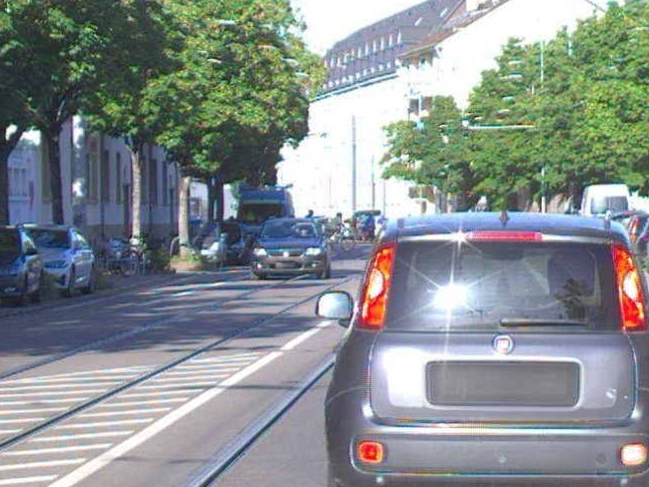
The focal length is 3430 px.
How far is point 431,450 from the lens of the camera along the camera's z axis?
14652 mm

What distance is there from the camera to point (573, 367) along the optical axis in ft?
48.2

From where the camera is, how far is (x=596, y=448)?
14.7 metres

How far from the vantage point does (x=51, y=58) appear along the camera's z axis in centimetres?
6642

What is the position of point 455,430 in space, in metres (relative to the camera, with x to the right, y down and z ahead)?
(0.56, 0.80, 14.74)

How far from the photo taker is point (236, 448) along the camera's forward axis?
866 inches

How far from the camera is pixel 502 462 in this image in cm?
1466

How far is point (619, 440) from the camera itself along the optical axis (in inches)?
576

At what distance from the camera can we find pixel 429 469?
14688 mm

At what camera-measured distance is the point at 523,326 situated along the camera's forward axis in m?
14.7
